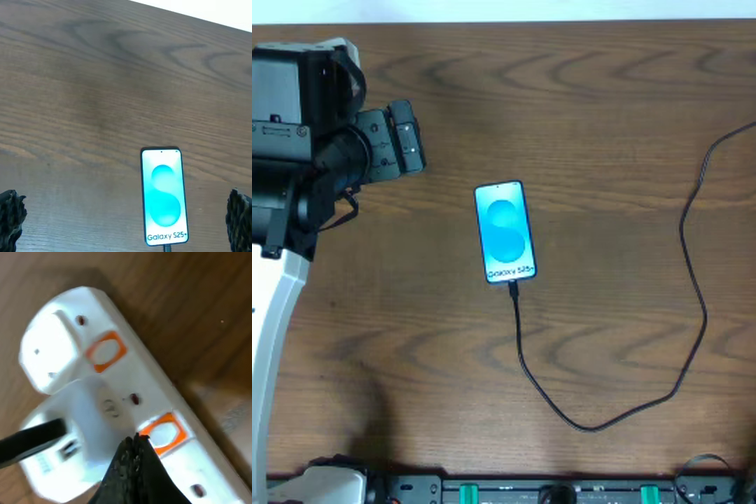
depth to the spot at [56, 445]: 10.5 centimetres
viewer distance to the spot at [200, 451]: 11.3 centimetres
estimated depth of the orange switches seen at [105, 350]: 12.7 centimetres
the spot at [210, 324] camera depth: 11.8 centimetres
